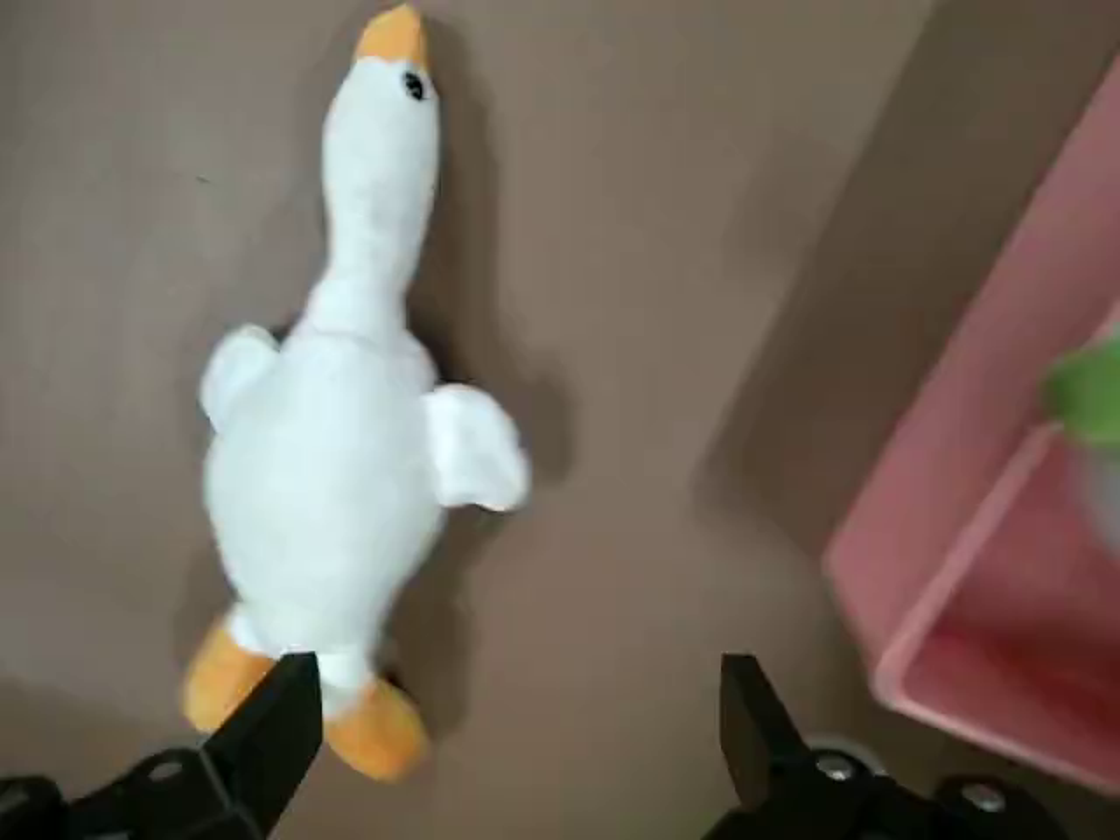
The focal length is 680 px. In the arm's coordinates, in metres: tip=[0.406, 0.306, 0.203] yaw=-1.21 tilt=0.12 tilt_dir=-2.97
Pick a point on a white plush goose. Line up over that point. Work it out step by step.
White plush goose: at (331, 471)
Going straight down, the gripper lands at: (555, 439)
Offset right in the picture ≈ -0.087 m
Offset up in the picture ≈ 0.008 m (measured in the arm's xy plane; from this camera angle, the point appears below the landing spot)
Picture right, in the arm's axes = (cos(yaw), sin(yaw)) = (cos(-1.21), sin(-1.21)) = (0.353, -0.936)
Picture up, in the arm's axes = (-sin(yaw), cos(yaw)) = (0.936, 0.353)
Move = offset right × picture right + offset up × picture up = -0.087 × (0.353, -0.936) + 0.008 × (0.936, 0.353) = (-0.023, 0.084) m
Target = tip + move = (0.406, 0.306) + (-0.023, 0.084) = (0.383, 0.390) m
Distance to move = √((-0.023)² + 0.084²) = 0.087 m
Lined up before the move (within 0.02 m)? 0.087 ≥ 0.02, so no
